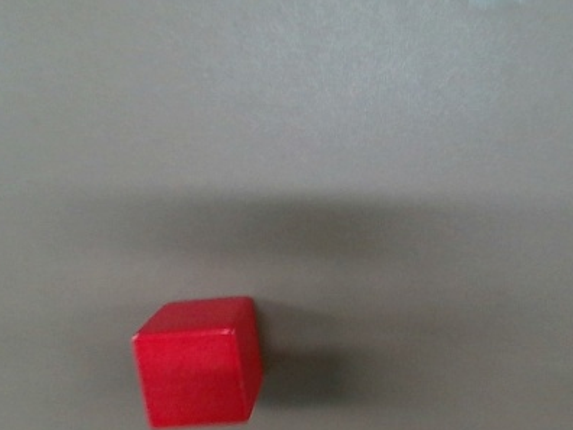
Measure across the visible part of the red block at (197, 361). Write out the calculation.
Actual span: about 6.5 cm
Endpoints: (192, 299), (203, 426)
Apparent span = sqrt((203 - 192)^2 + (426 - 299)^2) = 127 px
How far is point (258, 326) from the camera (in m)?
0.304
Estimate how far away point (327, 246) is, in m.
0.290
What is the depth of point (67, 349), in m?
0.318
